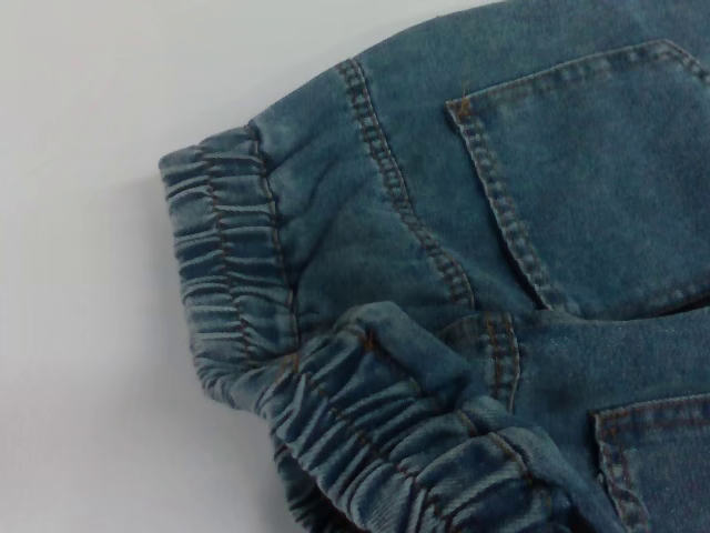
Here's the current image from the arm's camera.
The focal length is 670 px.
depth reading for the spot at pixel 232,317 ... 26.2 cm
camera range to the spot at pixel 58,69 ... 32.1 cm
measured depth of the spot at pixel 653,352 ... 25.8 cm
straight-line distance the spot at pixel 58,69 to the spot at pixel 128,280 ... 11.6 cm
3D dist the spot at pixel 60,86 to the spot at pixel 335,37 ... 13.1 cm
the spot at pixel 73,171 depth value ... 30.0 cm
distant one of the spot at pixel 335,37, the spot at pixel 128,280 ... the spot at pixel 335,37
